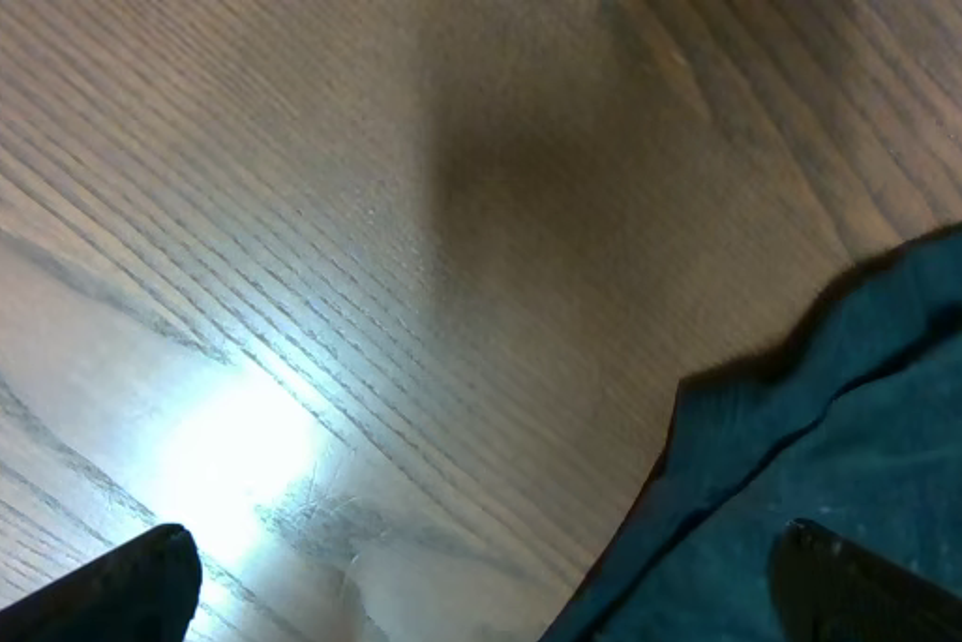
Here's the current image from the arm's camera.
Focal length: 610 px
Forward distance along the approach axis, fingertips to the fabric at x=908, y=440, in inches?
5.6 inches
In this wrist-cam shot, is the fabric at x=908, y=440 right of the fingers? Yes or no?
yes
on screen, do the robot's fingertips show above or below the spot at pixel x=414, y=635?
above
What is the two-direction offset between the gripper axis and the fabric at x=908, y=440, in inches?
right 7.1 inches and down 3.1 inches
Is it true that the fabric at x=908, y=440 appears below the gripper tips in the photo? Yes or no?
no
